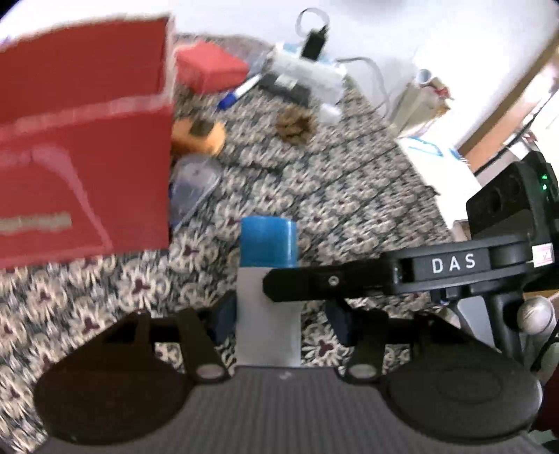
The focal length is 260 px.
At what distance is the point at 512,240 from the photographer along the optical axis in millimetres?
88

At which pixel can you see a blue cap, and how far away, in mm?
[269, 244], 155 mm

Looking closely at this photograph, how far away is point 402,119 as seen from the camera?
0.748m

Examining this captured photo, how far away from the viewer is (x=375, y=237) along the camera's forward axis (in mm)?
291

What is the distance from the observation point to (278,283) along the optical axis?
128 mm

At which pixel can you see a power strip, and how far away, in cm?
(304,70), 45.1 cm

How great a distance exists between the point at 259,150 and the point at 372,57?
0.627 metres

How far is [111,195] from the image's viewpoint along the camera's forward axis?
0.393 ft

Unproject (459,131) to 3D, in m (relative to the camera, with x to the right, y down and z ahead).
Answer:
(0.867, -0.512, 1.036)

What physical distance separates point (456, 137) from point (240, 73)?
122.4 cm

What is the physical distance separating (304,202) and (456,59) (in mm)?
942

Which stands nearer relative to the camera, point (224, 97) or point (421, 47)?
point (224, 97)

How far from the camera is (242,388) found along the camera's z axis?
0.053 meters

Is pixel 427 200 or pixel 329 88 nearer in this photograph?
pixel 427 200

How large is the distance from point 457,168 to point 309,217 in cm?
99.7

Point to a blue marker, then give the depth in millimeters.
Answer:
(238, 93), 333 millimeters

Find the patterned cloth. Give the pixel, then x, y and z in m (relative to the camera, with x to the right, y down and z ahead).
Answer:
(349, 196), at (0.075, -0.045, 0.313)

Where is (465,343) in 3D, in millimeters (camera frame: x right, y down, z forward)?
(56, 35, 63)

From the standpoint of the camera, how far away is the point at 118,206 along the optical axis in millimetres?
130

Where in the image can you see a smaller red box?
(210, 66)

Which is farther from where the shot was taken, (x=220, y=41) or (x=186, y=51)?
(x=220, y=41)

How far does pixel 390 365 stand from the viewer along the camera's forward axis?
208mm

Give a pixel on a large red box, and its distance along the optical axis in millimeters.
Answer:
[84,140], 84 millimeters
